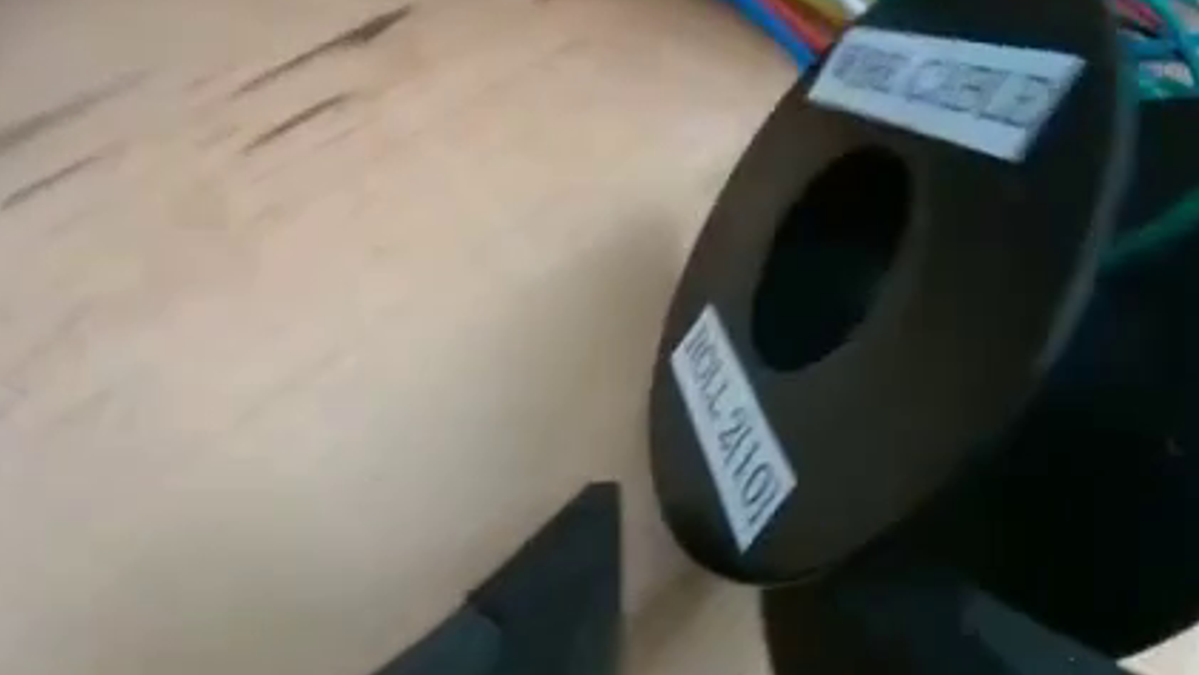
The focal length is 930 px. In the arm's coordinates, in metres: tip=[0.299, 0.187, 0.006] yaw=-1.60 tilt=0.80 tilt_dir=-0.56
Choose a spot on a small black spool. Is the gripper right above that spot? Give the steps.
Small black spool: pixel (955, 425)
Going straight down, the gripper lands at: (660, 525)
Offset right in the picture ≈ -0.008 m (measured parallel to the ground, though from here the point appears right of the landing spot)
Offset up in the picture ≈ 0.000 m
Picture right, in the arm's axes = (cos(yaw), sin(yaw)) = (cos(-1.60), sin(-1.60)) = (-0.029, -1.000)
Picture up, in the arm's axes = (-sin(yaw), cos(yaw)) = (1.000, -0.029)
Move = offset right * picture right + offset up * picture up = -0.008 * (-0.029, -1.000) + 0.000 * (1.000, -0.029) = (0.000, 0.008) m
Goal = tip + move = (0.299, 0.187) + (0.000, 0.008) = (0.299, 0.195) m
Length of the move = sqrt(0.000^2 + 0.008^2) = 0.008 m
Lined up (within 0.02 m)? 0.008 < 0.02, so yes
